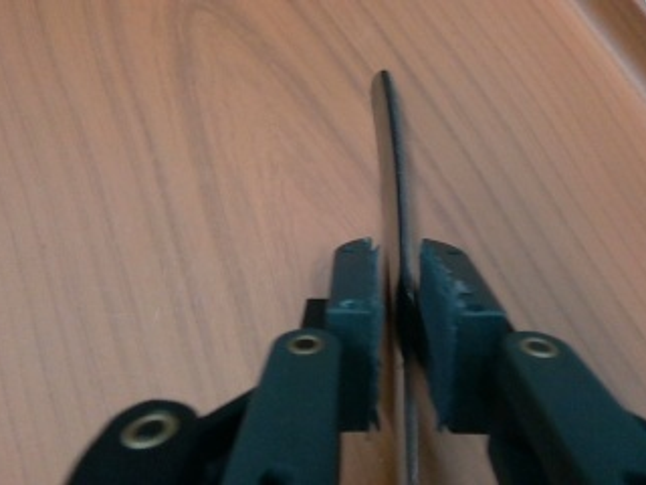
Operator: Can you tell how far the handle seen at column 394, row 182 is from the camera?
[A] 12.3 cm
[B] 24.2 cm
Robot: A
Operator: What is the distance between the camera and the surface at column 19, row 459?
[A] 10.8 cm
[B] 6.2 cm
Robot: A
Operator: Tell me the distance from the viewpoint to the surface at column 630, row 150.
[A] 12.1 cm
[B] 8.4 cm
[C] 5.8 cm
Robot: A
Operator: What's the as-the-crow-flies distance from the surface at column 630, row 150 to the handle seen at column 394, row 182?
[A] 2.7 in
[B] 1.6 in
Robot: A
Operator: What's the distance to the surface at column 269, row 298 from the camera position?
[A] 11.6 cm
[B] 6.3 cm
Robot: A
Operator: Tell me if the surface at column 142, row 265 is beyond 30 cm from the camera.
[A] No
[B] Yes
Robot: A
